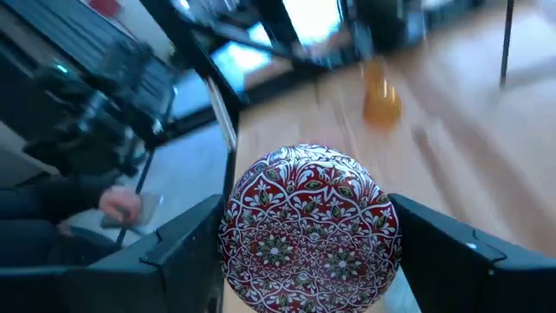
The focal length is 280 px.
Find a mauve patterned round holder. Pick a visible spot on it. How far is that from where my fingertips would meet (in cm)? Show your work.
Where the fingertips would meet: pixel (310, 205), depth ≈ 10.9 cm
Mauve patterned round holder: pixel (309, 234), depth ≈ 8.4 cm
Forward = object depth − fingertip depth = 8.4 − 10.9 = -2.5 cm
Right of the fingertips ≈ -0.3 cm
Down from the fingertips ≈ 0.5 cm
Total distance = √(forward² + right² + down²) = √((-2.5)² + (-0.3)² + 0.5²) = 2.6 cm
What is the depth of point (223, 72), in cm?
61.8
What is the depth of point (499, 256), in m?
0.061
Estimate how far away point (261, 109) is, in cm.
65.1
